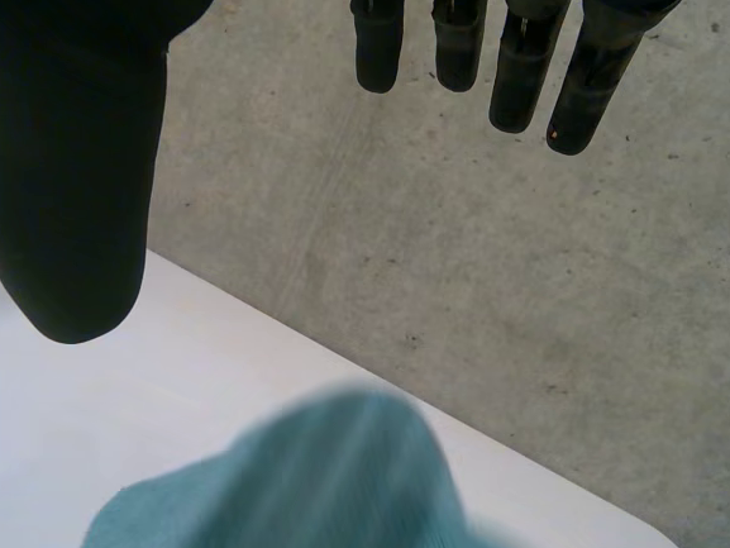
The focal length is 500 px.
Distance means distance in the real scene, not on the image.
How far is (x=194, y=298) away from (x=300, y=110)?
32.3 centimetres

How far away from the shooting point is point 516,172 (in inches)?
26.22

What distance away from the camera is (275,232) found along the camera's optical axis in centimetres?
77.3

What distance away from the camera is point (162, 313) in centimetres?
67.2

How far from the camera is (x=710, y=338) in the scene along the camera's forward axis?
2.076ft

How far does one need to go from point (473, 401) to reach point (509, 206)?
0.283m

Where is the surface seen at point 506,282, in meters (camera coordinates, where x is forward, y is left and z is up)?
(0.690, -0.195, -0.012)

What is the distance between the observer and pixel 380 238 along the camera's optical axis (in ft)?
2.394

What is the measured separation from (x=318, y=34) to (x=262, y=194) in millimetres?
247

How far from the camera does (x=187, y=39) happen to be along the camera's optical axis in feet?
2.513

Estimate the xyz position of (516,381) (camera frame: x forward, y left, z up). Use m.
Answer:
(0.706, -0.214, -0.151)

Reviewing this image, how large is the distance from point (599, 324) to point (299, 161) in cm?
48.0

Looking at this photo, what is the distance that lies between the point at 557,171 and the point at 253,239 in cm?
45.5

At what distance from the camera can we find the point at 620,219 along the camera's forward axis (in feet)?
2.101

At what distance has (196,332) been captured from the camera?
663mm

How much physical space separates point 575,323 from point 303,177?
43.7 centimetres

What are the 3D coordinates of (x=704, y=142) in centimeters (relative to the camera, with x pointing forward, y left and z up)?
(60.3, -41.3, 16.0)

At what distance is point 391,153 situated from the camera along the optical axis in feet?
2.320
